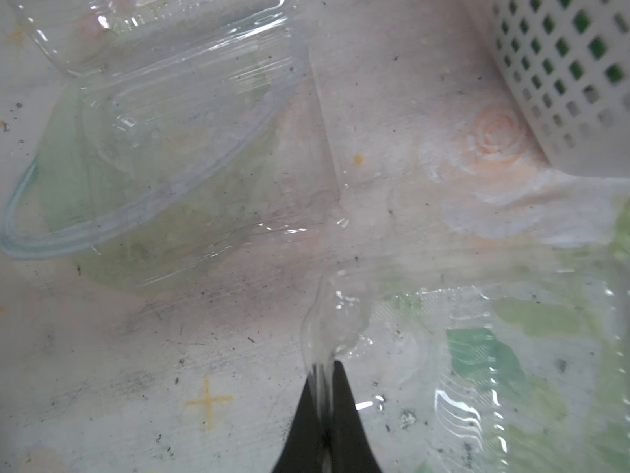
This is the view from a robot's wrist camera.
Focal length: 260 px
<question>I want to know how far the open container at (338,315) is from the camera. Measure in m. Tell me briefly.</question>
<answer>The depth is 0.169 m.</answer>
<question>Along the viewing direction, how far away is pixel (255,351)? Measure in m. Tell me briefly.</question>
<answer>I'd say 0.178 m.</answer>
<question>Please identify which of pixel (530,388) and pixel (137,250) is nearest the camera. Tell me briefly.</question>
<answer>Pixel (530,388), I think.</answer>
